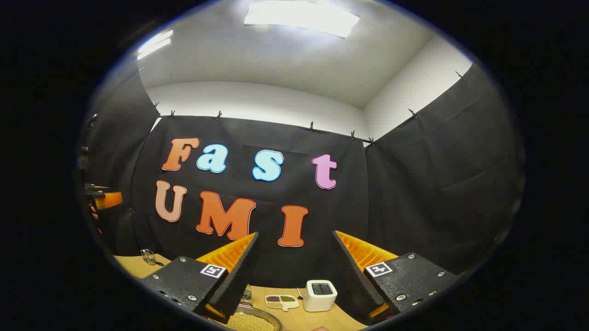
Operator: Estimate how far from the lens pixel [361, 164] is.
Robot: 79.5 centimetres
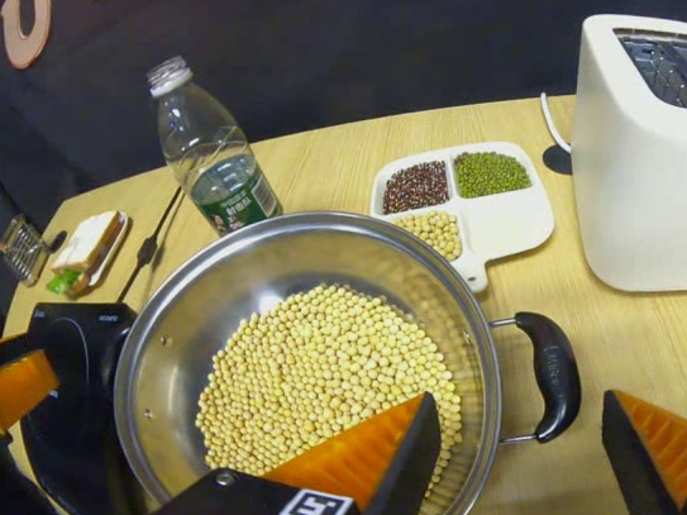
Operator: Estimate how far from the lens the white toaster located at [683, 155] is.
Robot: 12.7 centimetres
